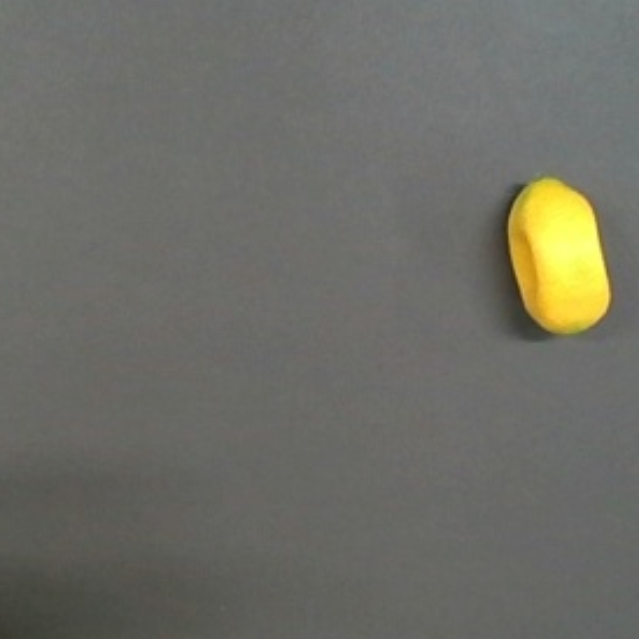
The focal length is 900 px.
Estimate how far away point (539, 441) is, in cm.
54.4
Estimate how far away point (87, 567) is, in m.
0.578
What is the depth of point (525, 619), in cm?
57.7
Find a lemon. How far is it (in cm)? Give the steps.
Position in the image: (551, 220)
Opposite edges: (541, 178), (572, 331)
Size in the image = sqrt((572 - 541)^2 + (331 - 178)^2) = 156 px
True size ≈ 8.4 cm
Depth = focal length * true size / size in the image = 900 * 8.4 / 156 = 48.5 cm
